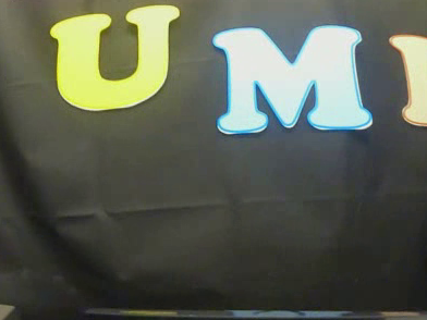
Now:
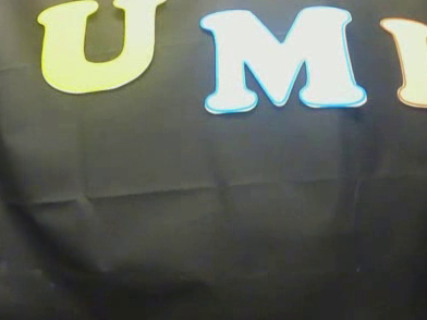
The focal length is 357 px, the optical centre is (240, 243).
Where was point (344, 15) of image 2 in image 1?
[355, 35]
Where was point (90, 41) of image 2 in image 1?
[105, 58]
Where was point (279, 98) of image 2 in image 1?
[288, 120]
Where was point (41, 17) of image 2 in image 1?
[54, 31]
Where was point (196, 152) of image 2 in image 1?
[210, 171]
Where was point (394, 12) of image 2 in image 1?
[404, 29]
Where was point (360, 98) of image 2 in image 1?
[365, 121]
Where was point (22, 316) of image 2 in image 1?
[45, 319]
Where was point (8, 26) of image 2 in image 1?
[20, 38]
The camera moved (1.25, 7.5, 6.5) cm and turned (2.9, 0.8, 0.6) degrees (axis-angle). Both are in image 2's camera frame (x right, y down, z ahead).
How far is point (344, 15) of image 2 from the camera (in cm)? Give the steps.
Same point in image 1: (355, 35)
Lens distortion: too large to triangulate
Depth ≈ 64.7 cm
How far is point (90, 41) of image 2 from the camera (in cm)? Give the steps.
Same point in image 1: (105, 58)
Lens distortion: too large to triangulate
Depth ≈ 66.2 cm
